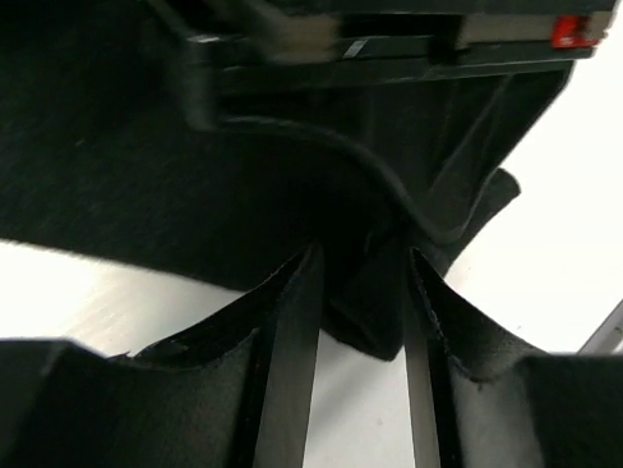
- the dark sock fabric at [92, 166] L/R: left
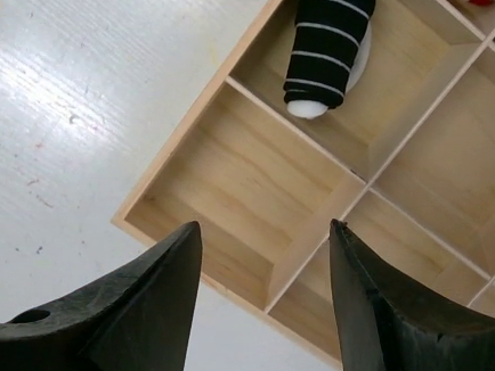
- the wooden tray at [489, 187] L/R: right
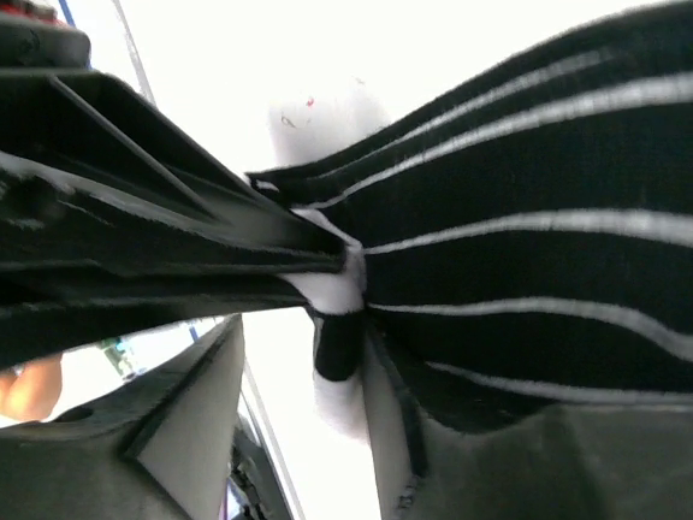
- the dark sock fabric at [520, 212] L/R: right
